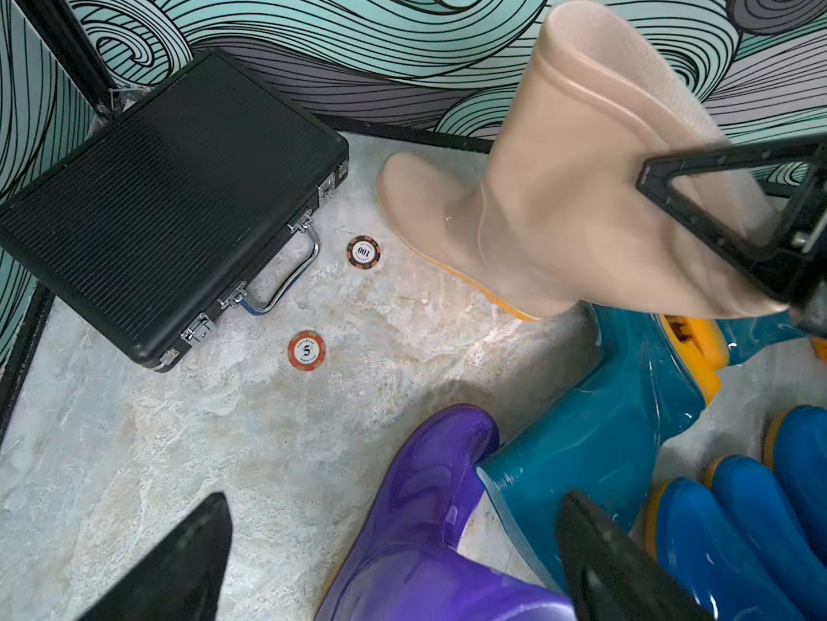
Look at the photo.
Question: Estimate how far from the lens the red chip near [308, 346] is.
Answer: 16.4 inches

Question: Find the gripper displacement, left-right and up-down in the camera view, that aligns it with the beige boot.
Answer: right 3.9 inches / up 0.2 inches

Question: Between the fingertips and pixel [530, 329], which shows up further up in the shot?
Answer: pixel [530, 329]

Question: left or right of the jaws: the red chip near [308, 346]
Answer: left

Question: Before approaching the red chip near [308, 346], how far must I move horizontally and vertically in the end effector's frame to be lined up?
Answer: left 3.7 inches / down 6.2 inches

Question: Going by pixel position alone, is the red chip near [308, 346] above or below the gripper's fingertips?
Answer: above

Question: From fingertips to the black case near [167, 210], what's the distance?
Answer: 15.3 inches

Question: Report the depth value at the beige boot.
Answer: 9.4 inches

